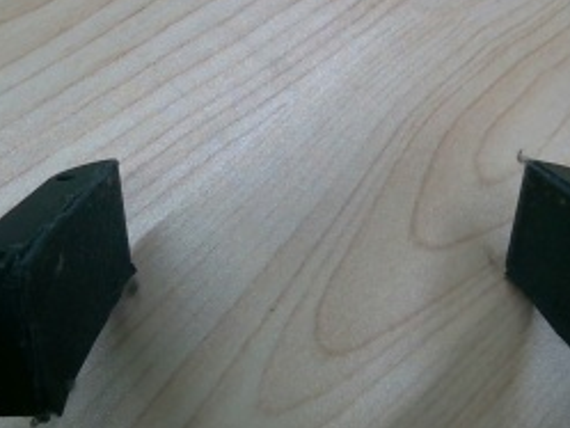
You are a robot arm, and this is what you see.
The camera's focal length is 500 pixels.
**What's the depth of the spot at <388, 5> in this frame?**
Roughly 5.1 in from the viewpoint.

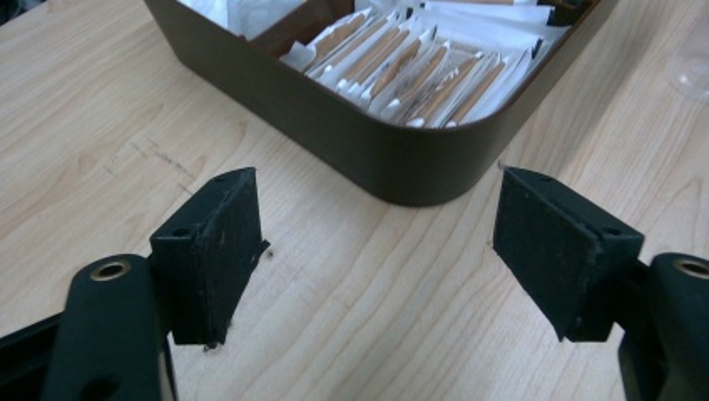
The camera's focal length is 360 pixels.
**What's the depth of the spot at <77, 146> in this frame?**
Roughly 8.9 in from the viewpoint.

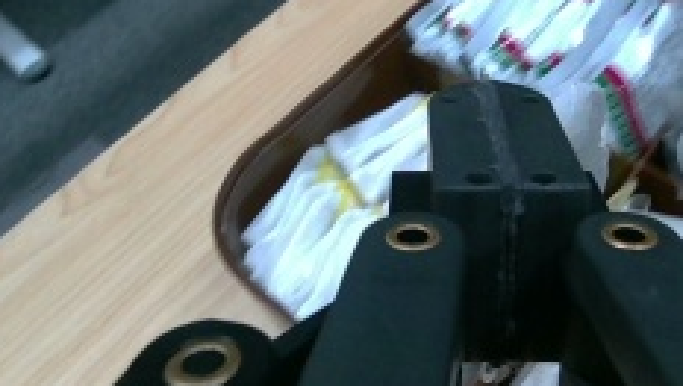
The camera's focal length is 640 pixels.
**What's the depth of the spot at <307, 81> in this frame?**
Roughly 14.7 in from the viewpoint.

